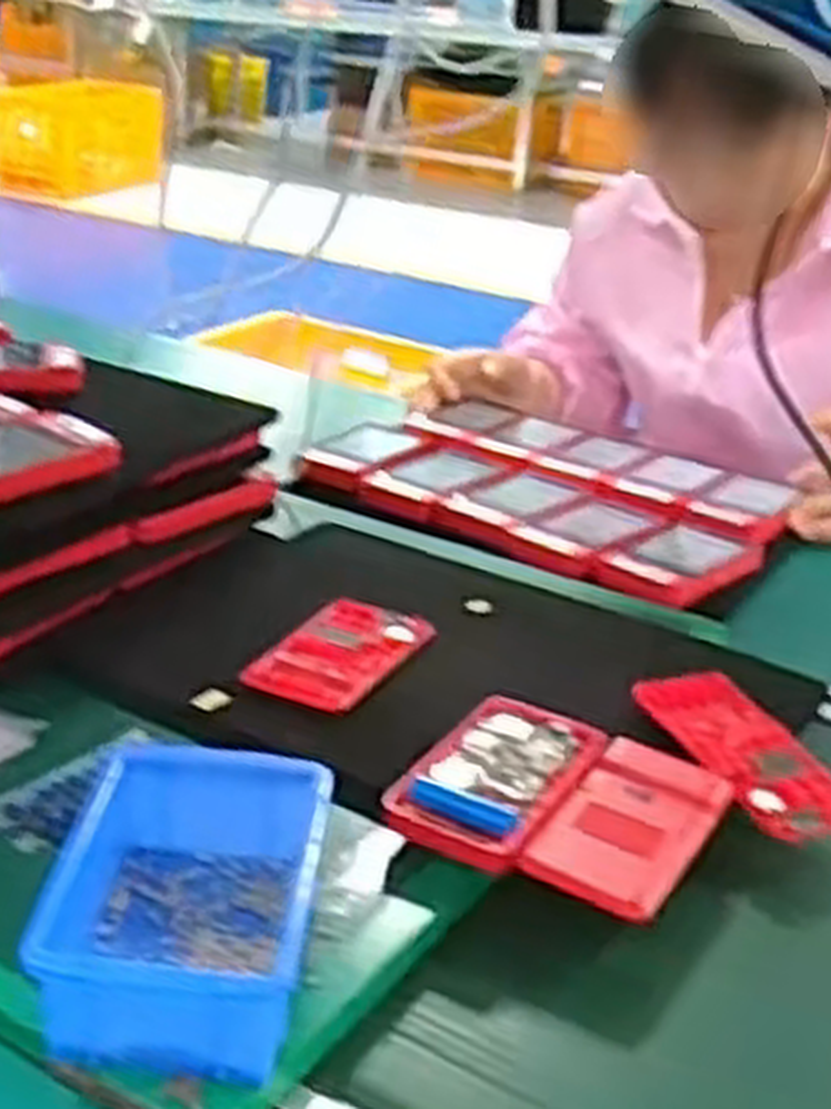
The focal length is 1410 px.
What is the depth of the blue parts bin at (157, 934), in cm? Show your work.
Edges: (196, 745), (142, 1070)
Real size ≈ 13.3 cm
Apparent size = √((196 - 142)² + (1070 - 745)²) = 329 px
Depth = focal length × real size / apparent size = 1410 × 13.3 / 329 = 57.0 cm
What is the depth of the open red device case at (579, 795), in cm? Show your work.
Edges: (420, 756), (696, 857)
Real size ≈ 13.7 cm
Apparent size = √((696 - 420)² + (857 - 756)²) = 294 px
Depth = focal length × real size / apparent size = 1410 × 13.7 / 294 = 65.7 cm
